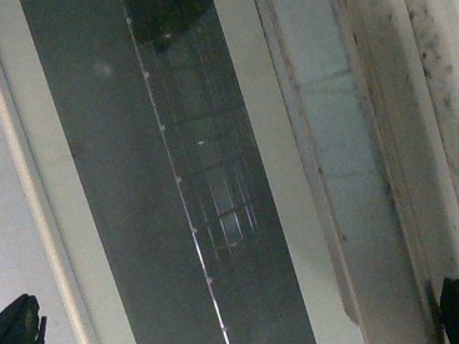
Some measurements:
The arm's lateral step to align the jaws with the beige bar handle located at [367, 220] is 2.6 cm right.
